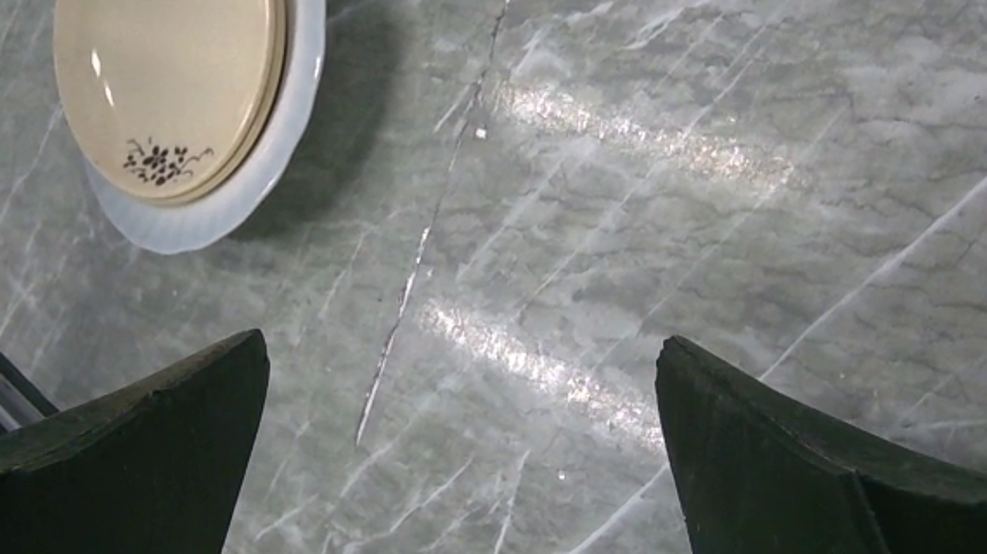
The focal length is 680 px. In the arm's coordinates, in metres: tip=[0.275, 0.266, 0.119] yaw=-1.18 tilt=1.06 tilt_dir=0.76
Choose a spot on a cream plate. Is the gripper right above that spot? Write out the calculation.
Cream plate: at (168, 2)
Spot straight below the gripper: (634, 337)
Gap right in the image ≈ -0.212 m
Gap up in the image ≈ 0.158 m
Image right, in the arm's axes = (cos(yaw), sin(yaw)) = (cos(-1.18), sin(-1.18)) = (0.381, -0.925)
Image up, in the arm's axes = (-sin(yaw), cos(yaw)) = (0.925, 0.381)
Move = gap right × image right + gap up × image up = -0.212 × (0.381, -0.925) + 0.158 × (0.925, 0.381) = (0.065, 0.256) m
Goal = tip + move = (0.275, 0.266) + (0.065, 0.256) = (0.340, 0.522) m
Length of the move = √(0.065² + 0.256²) = 0.264 m
Lined up (within 0.02 m)? 0.264 ≥ 0.02, so no
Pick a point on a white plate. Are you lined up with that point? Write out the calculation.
White plate: at (168, 231)
Spot straight below the gripper: (634, 337)
Gap right in the image ≈ -0.211 m
Gap up in the image ≈ 0.047 m
Image right, in the arm's axes = (cos(yaw), sin(yaw)) = (cos(-1.18), sin(-1.18)) = (0.381, -0.925)
Image up, in the arm's axes = (-sin(yaw), cos(yaw)) = (0.925, 0.381)
Move = gap right × image right + gap up × image up = -0.211 × (0.381, -0.925) + 0.047 × (0.925, 0.381) = (-0.037, 0.213) m
Goal = tip + move = (0.275, 0.266) + (-0.037, 0.213) = (0.238, 0.479) m
Length of the move = √((-0.037)² + 0.213²) = 0.216 m
Lined up (within 0.02 m)? 0.216 ≥ 0.02, so no
